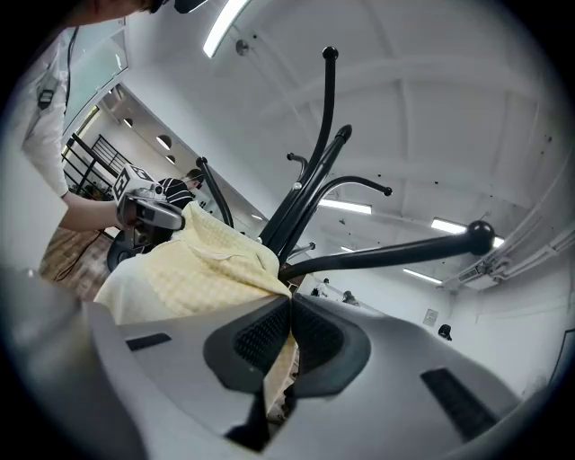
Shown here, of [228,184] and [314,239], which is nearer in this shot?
[228,184]

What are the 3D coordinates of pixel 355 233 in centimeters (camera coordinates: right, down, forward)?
(213.8, 10.8, 432.6)

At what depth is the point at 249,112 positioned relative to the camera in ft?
7.723

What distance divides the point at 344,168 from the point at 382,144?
0.953 m

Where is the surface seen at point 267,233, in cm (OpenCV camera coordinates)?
(-3.6, 0.5, 20.1)

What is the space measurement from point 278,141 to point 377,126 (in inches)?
85.65

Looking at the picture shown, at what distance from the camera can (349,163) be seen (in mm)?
2474

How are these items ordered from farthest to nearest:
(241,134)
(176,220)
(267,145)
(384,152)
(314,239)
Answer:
(314,239)
(267,145)
(241,134)
(384,152)
(176,220)

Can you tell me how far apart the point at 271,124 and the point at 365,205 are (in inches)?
102.08

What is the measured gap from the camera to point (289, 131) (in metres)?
2.579

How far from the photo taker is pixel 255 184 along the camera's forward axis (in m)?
3.175

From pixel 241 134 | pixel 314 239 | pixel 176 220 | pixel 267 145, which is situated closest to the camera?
pixel 176 220

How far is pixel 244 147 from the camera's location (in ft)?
8.987

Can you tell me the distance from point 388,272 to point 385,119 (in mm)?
4838

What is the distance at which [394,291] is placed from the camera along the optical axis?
154.57 inches

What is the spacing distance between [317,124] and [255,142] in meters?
1.544

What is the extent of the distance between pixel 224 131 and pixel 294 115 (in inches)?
57.97

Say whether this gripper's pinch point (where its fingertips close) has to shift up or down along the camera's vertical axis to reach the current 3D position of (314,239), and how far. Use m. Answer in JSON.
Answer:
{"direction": "down", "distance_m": 0.329}

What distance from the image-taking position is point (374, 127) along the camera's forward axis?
164.2 centimetres

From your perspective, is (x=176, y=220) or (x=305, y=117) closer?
(x=176, y=220)

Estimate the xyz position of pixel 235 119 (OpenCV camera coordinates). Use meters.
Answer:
(-1.225, -2.419, 2.384)

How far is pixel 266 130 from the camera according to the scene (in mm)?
2777

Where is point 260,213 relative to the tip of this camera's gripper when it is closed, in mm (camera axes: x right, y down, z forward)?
(-787, -483, 3354)

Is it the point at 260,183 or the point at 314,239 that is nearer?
the point at 260,183

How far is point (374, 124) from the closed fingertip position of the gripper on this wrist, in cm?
260.5

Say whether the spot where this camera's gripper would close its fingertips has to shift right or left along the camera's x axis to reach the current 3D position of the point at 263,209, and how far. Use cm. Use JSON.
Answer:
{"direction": "left", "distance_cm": 72.2}

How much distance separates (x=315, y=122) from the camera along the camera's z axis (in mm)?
2148
